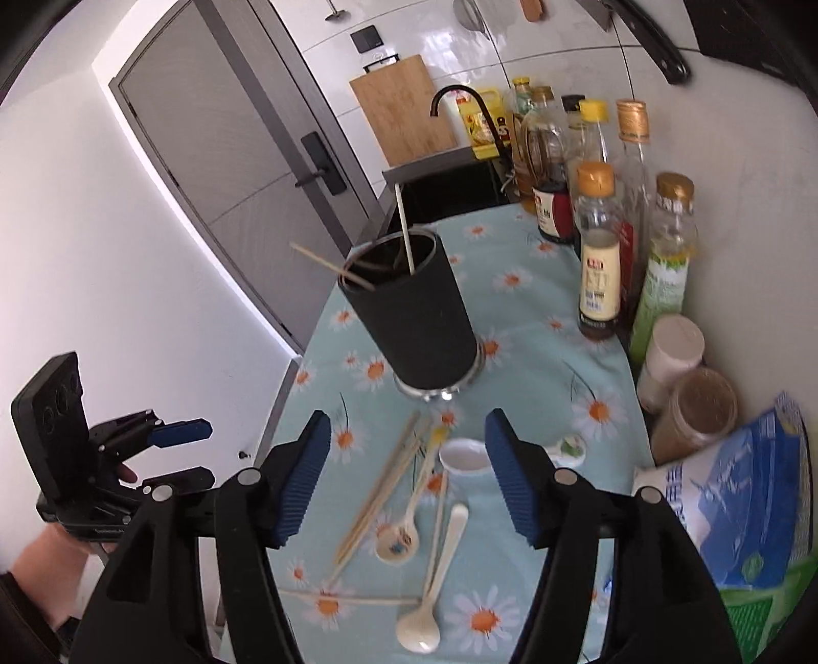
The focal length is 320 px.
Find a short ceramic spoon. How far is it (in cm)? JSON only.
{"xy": [463, 459], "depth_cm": 28.3}
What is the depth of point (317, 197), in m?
1.170
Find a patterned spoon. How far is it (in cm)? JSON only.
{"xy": [402, 536], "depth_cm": 26.2}
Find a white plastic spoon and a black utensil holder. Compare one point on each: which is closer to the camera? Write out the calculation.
White plastic spoon: at (434, 577), depth ≈ 22.3 cm
Black utensil holder: at (414, 316), depth ≈ 28.2 cm
Comparison: 22.3 < 28.2
Answer: white plastic spoon
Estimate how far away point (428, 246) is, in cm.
30.8
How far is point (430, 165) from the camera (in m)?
0.972
